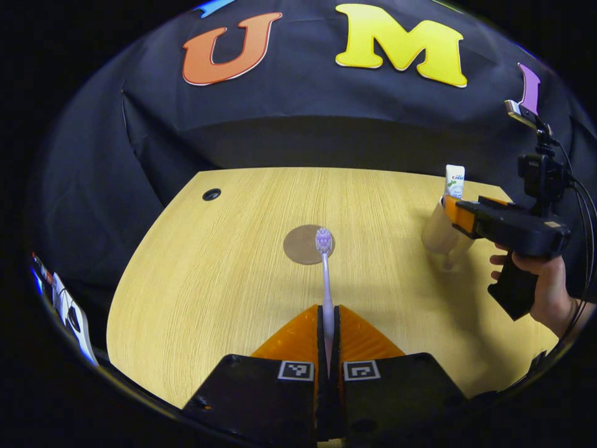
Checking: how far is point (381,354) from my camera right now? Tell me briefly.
About 2.9 inches from the camera.
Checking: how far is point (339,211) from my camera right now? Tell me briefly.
About 16.9 inches from the camera.
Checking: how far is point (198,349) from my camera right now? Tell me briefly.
About 8.5 inches from the camera.
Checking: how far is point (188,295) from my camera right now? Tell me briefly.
About 11.4 inches from the camera.
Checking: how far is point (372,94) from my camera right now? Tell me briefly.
About 14.7 inches from the camera.
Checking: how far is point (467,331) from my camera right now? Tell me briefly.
About 7.1 inches from the camera.
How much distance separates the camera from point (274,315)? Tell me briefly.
The depth is 10.3 inches.
